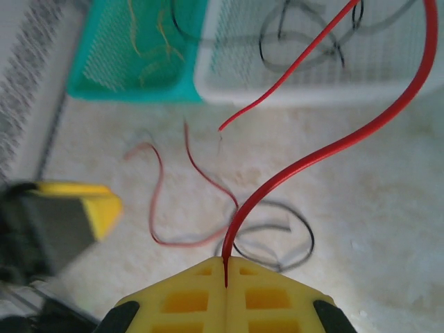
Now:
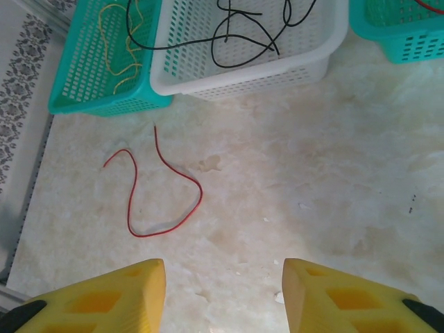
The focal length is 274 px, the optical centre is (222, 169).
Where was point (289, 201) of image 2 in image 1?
[340, 236]
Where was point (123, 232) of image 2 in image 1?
[144, 236]
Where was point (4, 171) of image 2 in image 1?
[13, 147]
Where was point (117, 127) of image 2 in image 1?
[141, 116]
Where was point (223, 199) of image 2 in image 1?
[261, 220]
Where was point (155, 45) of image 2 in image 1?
[202, 36]
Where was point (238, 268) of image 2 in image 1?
hidden
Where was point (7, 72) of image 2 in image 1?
[17, 35]
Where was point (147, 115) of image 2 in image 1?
[176, 108]
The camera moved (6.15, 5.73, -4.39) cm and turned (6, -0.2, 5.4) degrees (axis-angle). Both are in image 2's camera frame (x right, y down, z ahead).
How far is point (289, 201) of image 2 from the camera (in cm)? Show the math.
In image 1: (340, 236)
Lens distortion: small
Without the rotation = (340, 236) rotated by (-6, 0.2, -5.4) degrees = (352, 255)
Disparity in x = 352 − 289 = 63 px
Pixels from centre = 352 − 222 = 130 px
Depth = (focal length × move right − pixels from centre × move ahead) ÷ disparity = (274 × 6.15 − 130 × (-4.39)) ÷ 63 = (1685.1 − (-570.7)) ÷ 63 = 2255.8 ÷ 63 = 35.8 cm
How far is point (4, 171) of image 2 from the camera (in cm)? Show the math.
In image 1: (13, 147)
Lens distortion: small
Without the rotation = (13, 147) rotated by (-6, 0.2, -5.4) degrees = (15, 195)
Disparity in y = 195 − 171 = 24 px
Pixels from centre = 195 − 169 = 26 px
Depth = (focal length × move down − pixels from centre × move ahead) ÷ disparity = (274 × 5.73 − 26 × (-4.39)) ÷ 24 = (1570.02 − (-114.14)) ÷ 24 = 1684.16 ÷ 24 = 70.2 cm
